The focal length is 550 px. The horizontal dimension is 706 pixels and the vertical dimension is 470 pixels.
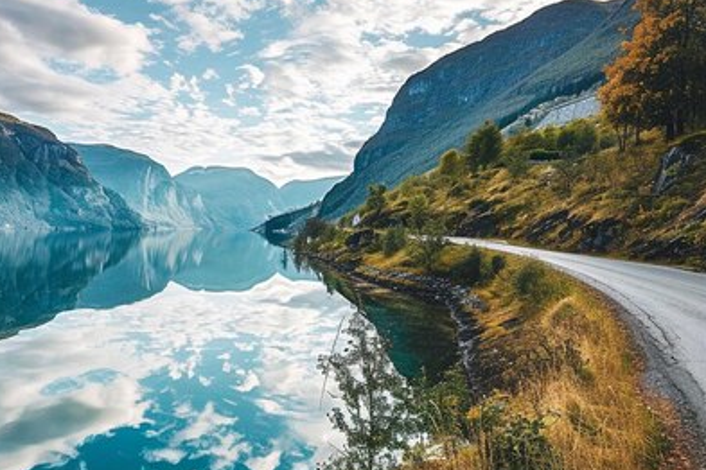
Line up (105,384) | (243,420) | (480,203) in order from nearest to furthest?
(243,420) → (105,384) → (480,203)

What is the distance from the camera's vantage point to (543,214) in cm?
5930

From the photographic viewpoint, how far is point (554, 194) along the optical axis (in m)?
64.8

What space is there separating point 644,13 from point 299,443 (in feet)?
164

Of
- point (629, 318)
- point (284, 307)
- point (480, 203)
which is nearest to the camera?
point (629, 318)

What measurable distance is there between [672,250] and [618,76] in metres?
23.6

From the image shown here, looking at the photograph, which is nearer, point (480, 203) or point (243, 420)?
point (243, 420)

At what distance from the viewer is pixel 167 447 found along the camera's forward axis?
2031 centimetres

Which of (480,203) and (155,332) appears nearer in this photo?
(155,332)

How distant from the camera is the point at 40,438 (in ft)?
68.9

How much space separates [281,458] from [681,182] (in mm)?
35052

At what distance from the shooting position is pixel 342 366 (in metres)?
9.02

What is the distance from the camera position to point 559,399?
34.3 feet

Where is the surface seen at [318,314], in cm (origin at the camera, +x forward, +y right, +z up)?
(5063, -325, -752)

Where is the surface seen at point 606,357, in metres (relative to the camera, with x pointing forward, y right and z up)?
(13.61, 6.15, -3.03)

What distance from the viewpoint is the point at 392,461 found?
10.5 meters

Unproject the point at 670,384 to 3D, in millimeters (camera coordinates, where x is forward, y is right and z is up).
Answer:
(11498, 6505, -3108)

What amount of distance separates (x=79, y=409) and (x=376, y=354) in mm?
20935

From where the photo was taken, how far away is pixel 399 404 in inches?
470

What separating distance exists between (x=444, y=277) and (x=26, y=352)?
3432 cm

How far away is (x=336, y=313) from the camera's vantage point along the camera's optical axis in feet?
167

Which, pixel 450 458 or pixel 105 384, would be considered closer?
pixel 450 458

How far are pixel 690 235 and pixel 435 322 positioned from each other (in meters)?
16.0
